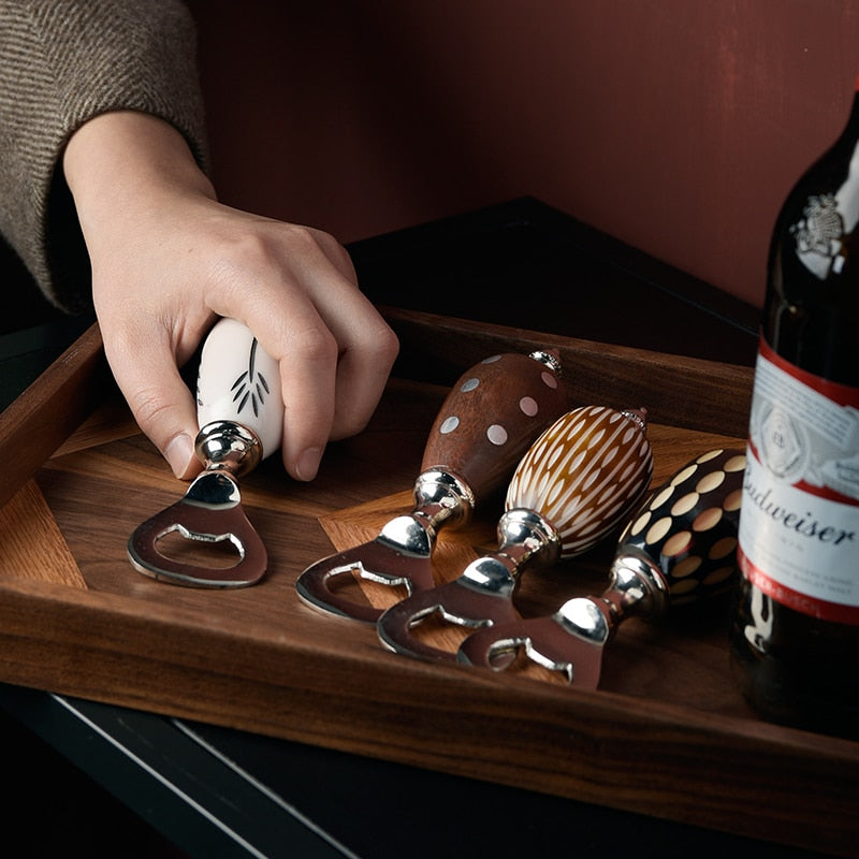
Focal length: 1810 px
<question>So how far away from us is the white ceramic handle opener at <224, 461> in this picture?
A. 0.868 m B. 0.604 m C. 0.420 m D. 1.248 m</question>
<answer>B.</answer>
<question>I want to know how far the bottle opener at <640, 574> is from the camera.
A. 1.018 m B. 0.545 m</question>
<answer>B.</answer>
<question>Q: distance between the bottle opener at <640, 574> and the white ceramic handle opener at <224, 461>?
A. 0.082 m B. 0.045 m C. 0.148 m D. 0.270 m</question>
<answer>C.</answer>
